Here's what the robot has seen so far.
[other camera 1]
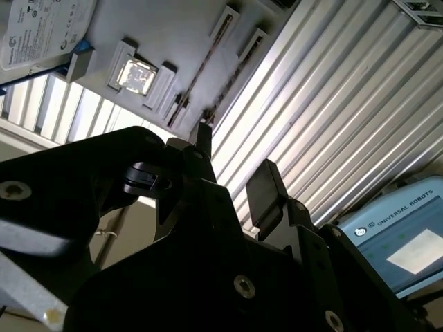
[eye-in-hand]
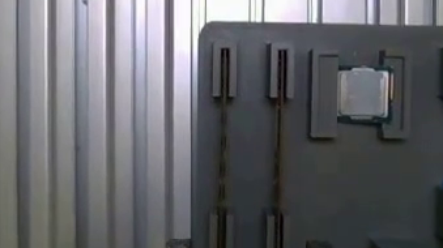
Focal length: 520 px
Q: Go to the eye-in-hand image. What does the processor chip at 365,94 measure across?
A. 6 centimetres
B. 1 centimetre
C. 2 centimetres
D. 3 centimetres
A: D.
